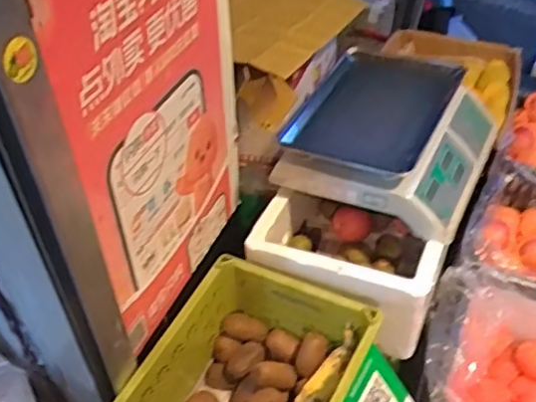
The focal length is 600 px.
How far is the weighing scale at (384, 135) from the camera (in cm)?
109.6
